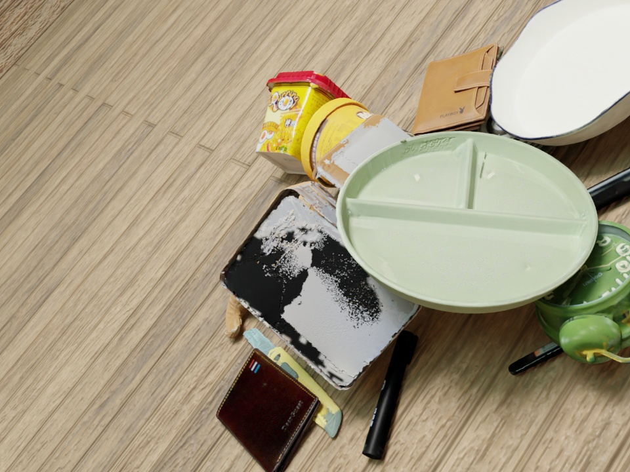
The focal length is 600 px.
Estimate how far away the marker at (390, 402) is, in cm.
60.8
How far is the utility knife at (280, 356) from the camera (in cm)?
69.5
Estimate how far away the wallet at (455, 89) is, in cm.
76.0
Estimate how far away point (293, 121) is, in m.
0.817
